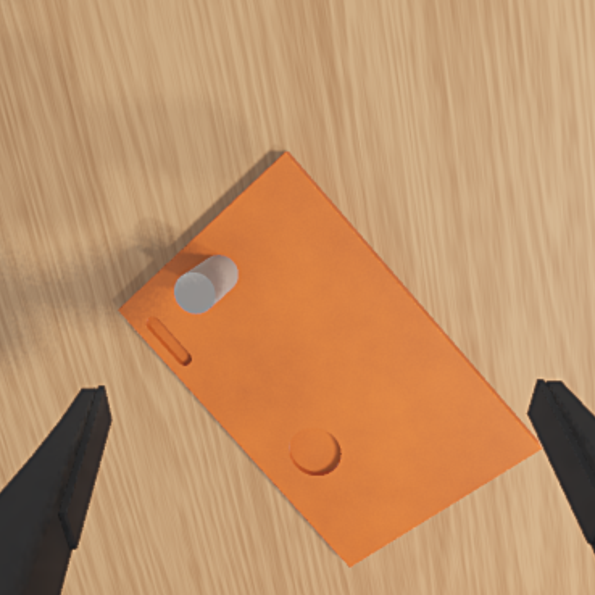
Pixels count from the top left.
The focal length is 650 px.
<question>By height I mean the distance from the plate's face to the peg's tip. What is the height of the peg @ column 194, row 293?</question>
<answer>0.04 metres</answer>
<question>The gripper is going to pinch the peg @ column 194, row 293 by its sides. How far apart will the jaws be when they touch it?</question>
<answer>0.02 metres</answer>
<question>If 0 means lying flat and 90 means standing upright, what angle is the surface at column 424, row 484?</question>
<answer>0 degrees</answer>
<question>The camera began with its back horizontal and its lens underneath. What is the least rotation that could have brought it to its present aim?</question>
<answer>17 degrees</answer>
